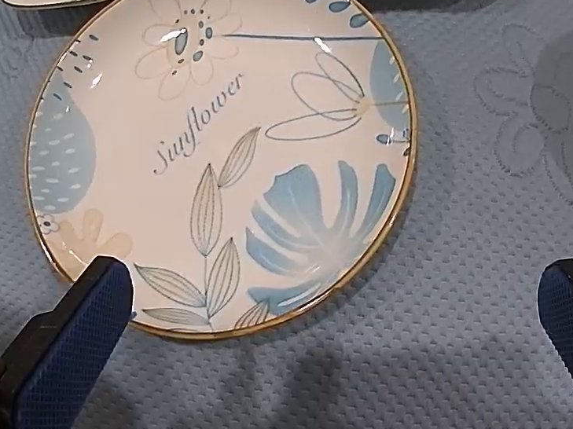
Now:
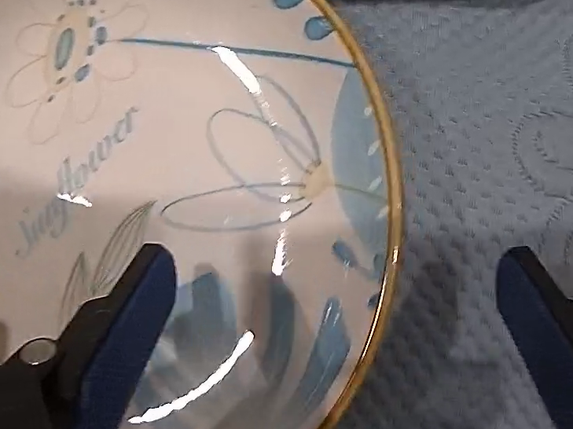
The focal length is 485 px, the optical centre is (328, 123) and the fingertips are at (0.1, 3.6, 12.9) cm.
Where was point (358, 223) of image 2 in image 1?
[390, 120]
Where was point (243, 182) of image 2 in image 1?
[317, 111]
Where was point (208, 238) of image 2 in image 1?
[297, 144]
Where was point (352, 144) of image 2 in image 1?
[383, 80]
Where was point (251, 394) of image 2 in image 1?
[335, 229]
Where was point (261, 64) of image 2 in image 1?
[322, 45]
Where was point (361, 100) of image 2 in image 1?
[387, 55]
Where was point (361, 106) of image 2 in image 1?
[387, 58]
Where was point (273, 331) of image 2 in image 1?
[344, 192]
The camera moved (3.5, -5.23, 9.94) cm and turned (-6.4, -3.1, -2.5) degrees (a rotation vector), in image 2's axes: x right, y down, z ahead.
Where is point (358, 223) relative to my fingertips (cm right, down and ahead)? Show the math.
In image 1: (390, 120)
Lens distortion: small
Corrected for the turn = (390, 120) rotated by (6.4, 3.1, 2.5) degrees = (419, 69)
Parallax in y = 69 - 223 = -154 px
Pixels from centre = 69 - 123 = -54 px
Depth = (focal length × move down - pixels from centre × move ahead) / parallax = (485 × (-5.23) - (-54) × 9.94) / (-154) = (-2536.55 - (-536.76)) / (-154) = -1999.79 / (-154) = 13.0 cm
Right of the camera = (x - centre x) × depth / focal length = (358 - 328) × 13.0 / 485 = 0.8 cm
Down from the camera = (y - centre y) × depth / focal length = (223 - 123) × 13.0 / 485 = 2.7 cm
From the fingertips = (right, down, depth) - fingertips = (0.8, 2.7, 13.0) - (0.1, 3.6, 12.9) = (0.7, -0.9, 0.1) cm
If I closed now, would that point be between the fingertips? yes
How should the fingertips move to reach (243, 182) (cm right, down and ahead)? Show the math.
In image 1: (317, 111)
Lens distortion: small
Corrected for the turn = (317, 111) rotated by (6.4, 3.1, 2.5) degrees = (345, 57)
Parallax in y = 57 - 182 = -125 px
Pixels from centre = 57 - 123 = -66 px
Depth = (focal length × move down - pixels from centre × move ahead) / parallax = (485 × (-5.23) - (-66) × 9.94) / (-125) = (-2536.55 - (-656.04)) / (-125) = -1880.51 / (-125) = 15.0 cm
Right of the camera = (x - centre x) × depth / focal length = (243 - 328) × 15.0 / 485 = -2.6 cm
Down from the camera = (y - centre y) × depth / focal length = (182 - 123) × 15.0 / 485 = 1.8 cm
From the fingertips = (right, down, depth) - fingertips = (-2.6, 1.8, 15.0) - (0.1, 3.6, 12.9) = (-2.7, -1.8, 2.1) cm
If I closed now, would that point be between the fingertips? no
